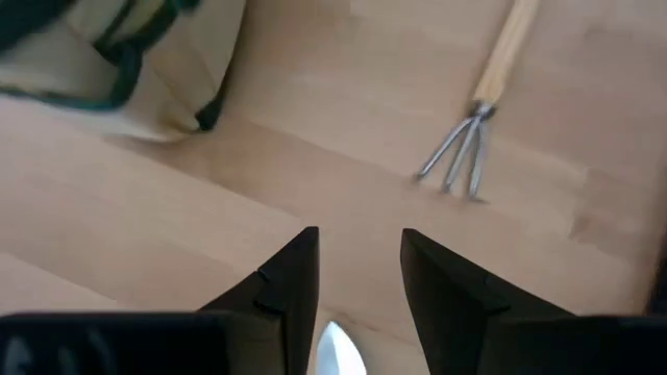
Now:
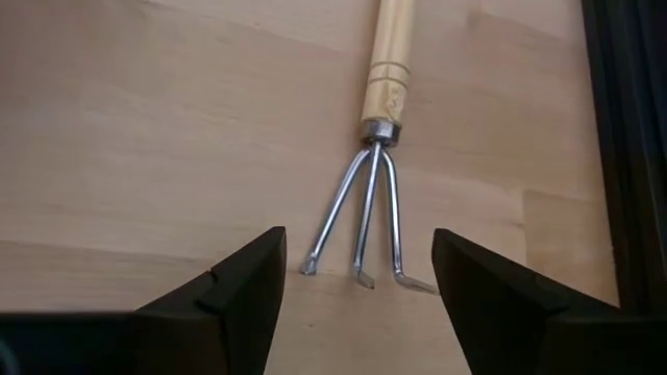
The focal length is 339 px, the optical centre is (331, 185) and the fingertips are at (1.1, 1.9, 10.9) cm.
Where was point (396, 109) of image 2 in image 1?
[496, 96]
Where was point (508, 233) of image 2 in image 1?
[567, 198]
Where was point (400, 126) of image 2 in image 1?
[496, 107]
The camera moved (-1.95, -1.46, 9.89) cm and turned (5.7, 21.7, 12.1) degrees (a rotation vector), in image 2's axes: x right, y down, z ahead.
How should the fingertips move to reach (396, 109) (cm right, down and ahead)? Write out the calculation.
In image 1: (496, 96)
Lens distortion: small
With the camera's turn undone = (496, 96) rotated by (-5.7, -21.7, -12.1) degrees = (339, 121)
Parallax in x = 339 - 396 = -57 px
Pixels from centre = 339 - 331 = 8 px
Depth = (focal length * move right - pixels from centre * move ahead) / parallax = (339 * (-1.95) - 8 * 9.89) / (-57) = (-661.05 - 79.12) / (-57) = -740.17 / (-57) = 13.0 cm
Right of the camera = (x - centre x) * depth / focal length = (396 - 331) * 13.0 / 339 = 2.5 cm
Down from the camera = (y - centre y) * depth / focal length = (109 - 185) * 13.0 / 339 = -2.9 cm
From the fingertips = (right, down, depth) - fingertips = (2.5, -2.9, 13.0) - (1.1, 1.9, 10.9) = (1.4, -4.8, 2.1) cm
Between the fingers? no
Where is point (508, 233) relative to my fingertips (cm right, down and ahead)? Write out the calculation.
In image 1: (567, 198)
Lens distortion: small
With the camera's turn undone = (567, 198) rotated by (-5.7, -21.7, -12.1) degrees = (412, 197)
Parallax in x = 412 - 508 = -96 px
Pixels from centre = 412 - 331 = 81 px
Depth = (focal length * move right - pixels from centre * move ahead) / parallax = (339 * (-1.95) - 81 * 9.89) / (-96) = (-661.05 - 801.09) / (-96) = -1462.14 / (-96) = 15.2 cm
Right of the camera = (x - centre x) * depth / focal length = (508 - 331) * 15.2 / 339 = 7.9 cm
Down from the camera = (y - centre y) * depth / focal length = (233 - 185) * 15.2 / 339 = 2.2 cm
From the fingertips = (right, down, depth) - fingertips = (7.9, 2.2, 15.2) - (1.1, 1.9, 10.9) = (6.8, 0.3, 4.3) cm
Between the fingers? no
